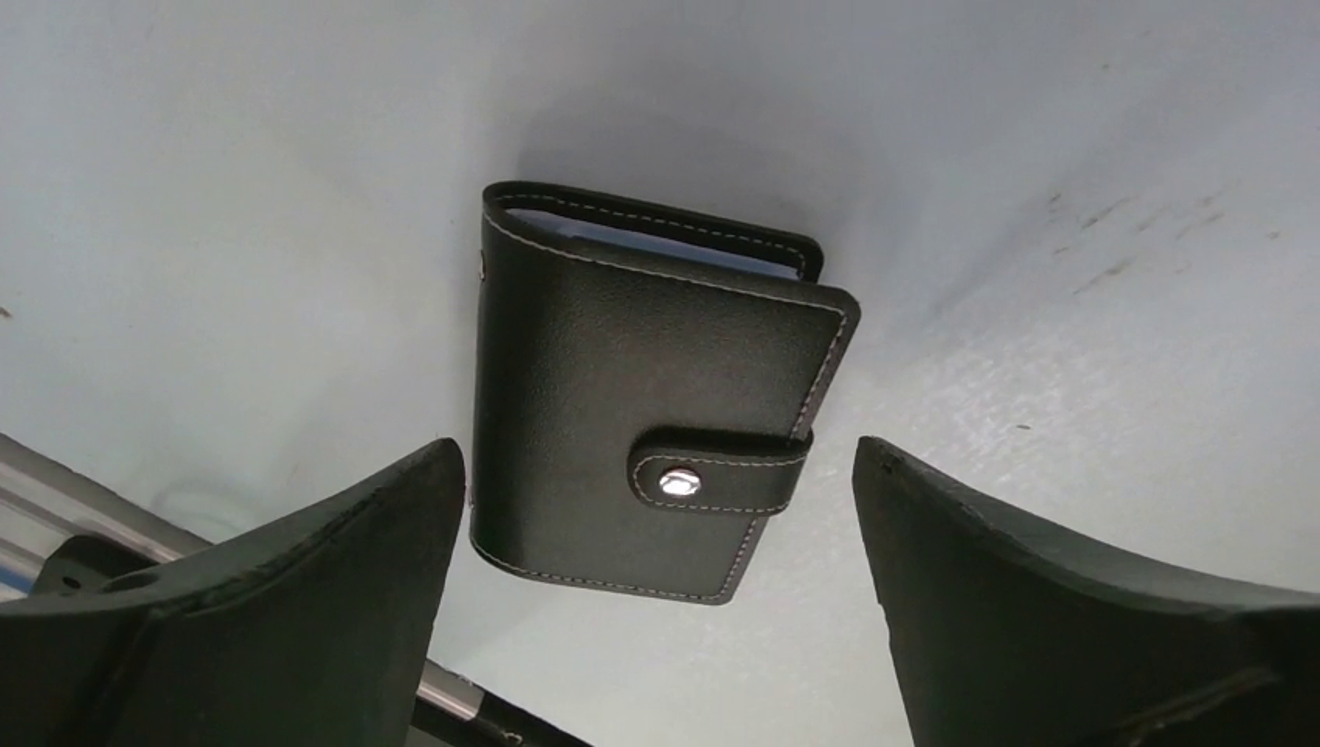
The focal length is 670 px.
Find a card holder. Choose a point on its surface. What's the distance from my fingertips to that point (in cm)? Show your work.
Where the fingertips would meet: at (656, 456), depth ≈ 14.9 cm
Card holder: at (654, 405), depth ≈ 14.6 cm
Ahead = object depth - fingertip depth = 14.6 - 14.9 = -0.3 cm
Right of the fingertips ≈ 0.0 cm
Down from the fingertips ≈ -1.1 cm
Straight-line distance = √(ahead² + right² + down²) = √((-0.3)² + 0.0² + (-1.1)²) = 1.1 cm
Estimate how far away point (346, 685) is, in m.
0.095
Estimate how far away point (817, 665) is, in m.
0.229
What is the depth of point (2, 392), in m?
0.196
